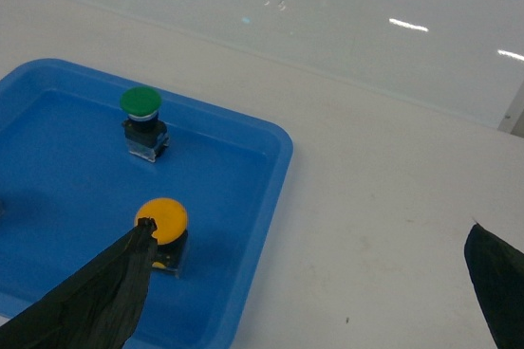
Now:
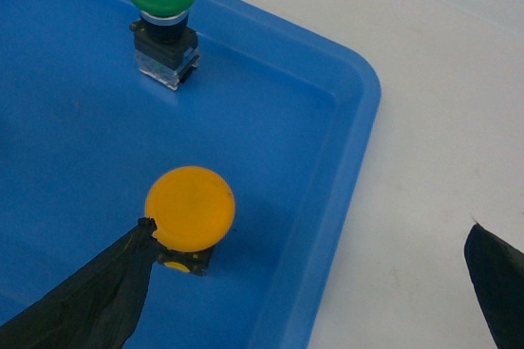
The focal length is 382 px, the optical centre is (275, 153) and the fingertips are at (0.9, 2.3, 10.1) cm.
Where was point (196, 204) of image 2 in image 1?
[163, 217]
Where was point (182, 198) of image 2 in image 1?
[155, 215]
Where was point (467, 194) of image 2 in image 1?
[365, 212]
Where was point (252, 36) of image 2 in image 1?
[205, 122]
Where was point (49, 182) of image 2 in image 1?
[72, 228]
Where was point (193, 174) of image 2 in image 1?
[161, 202]
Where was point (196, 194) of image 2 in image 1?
[163, 212]
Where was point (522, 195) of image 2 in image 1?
[407, 209]
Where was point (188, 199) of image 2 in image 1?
[159, 215]
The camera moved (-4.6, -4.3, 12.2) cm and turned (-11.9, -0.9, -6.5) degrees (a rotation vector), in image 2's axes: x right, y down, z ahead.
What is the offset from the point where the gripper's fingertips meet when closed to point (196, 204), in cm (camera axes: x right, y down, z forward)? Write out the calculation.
In image 1: (163, 217)
Lens distortion: small
Corrected for the turn = (163, 217) rotated by (11.9, 0.9, 6.5) degrees = (169, 125)
Shift in y = 125 − 204 = -79 px
Pixels from centre = 125 − 153 = -28 px
Depth = (focal length × move down − pixels from centre × move ahead) / shift = (382 × (-4.3) − (-28) × 12.2) / (-79) = (-1642.6 − (-341.6)) / (-79) = -1301 / (-79) = 16.5 cm
Right of the camera = (x − centre x) × depth / focal length = (196 − 275) × 16.5 / 382 = -3.4 cm
Down from the camera = (y − centre y) × depth / focal length = (204 − 153) × 16.5 / 382 = 2.2 cm
Offset = (right, down, depth) − fingertips = (-3.4, 2.2, 16.5) − (0.9, 2.3, 10.1) = (-4.3, -0.1, 6.4) cm
Between the fingers? no
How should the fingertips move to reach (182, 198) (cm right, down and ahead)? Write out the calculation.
In image 1: (155, 215)
Lens distortion: small
Corrected for the turn = (155, 215) rotated by (11.9, 0.9, 6.5) degrees = (161, 122)
Shift in y = 122 − 198 = -76 px
Pixels from centre = 122 − 153 = -31 px
Depth = (focal length × move down − pixels from centre × move ahead) / shift = (382 × (-4.3) − (-31) × 12.2) / (-76) = (-1642.6 − (-378.2)) / (-76) = -1264.4 / (-76) = 16.6 cm
Right of the camera = (x − centre x) × depth / focal length = (182 − 275) × 16.6 / 382 = -4.0 cm
Down from the camera = (y − centre y) × depth / focal length = (198 − 153) × 16.6 / 382 = 2.0 cm
Offset = (right, down, depth) − fingertips = (-4.0, 2.0, 16.6) − (0.9, 2.3, 10.1) = (-4.9, -0.3, 6.5) cm
Between the fingers? no
